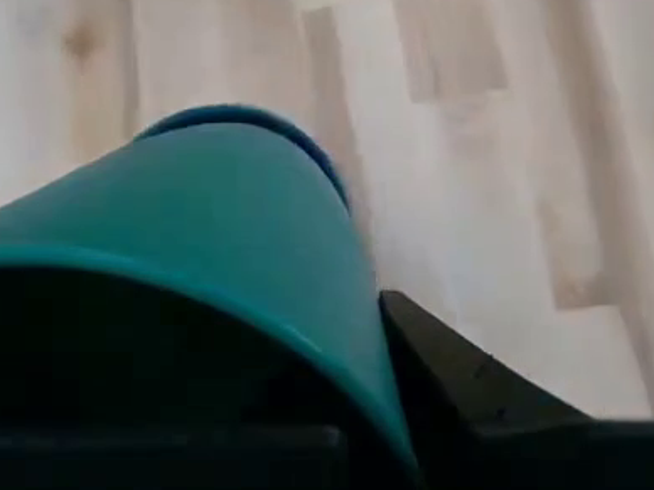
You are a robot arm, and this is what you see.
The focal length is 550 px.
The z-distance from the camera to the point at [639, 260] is twenty-three centimetres.
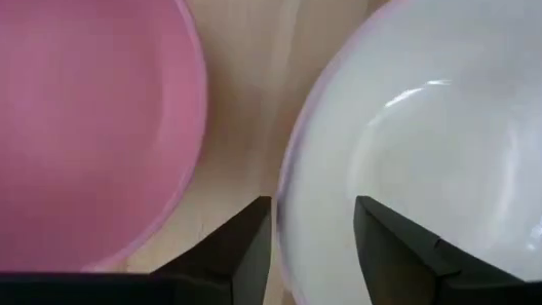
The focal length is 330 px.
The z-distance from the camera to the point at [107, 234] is fifteen centimetres.
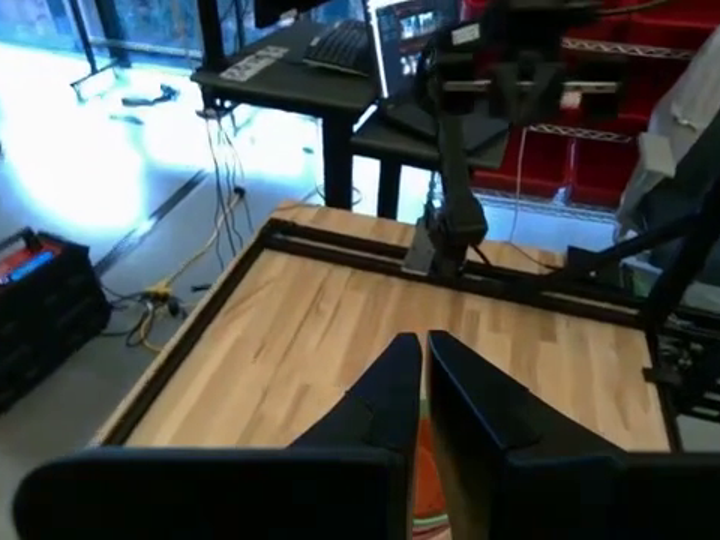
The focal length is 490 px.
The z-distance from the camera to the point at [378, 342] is eighty-one centimetres.
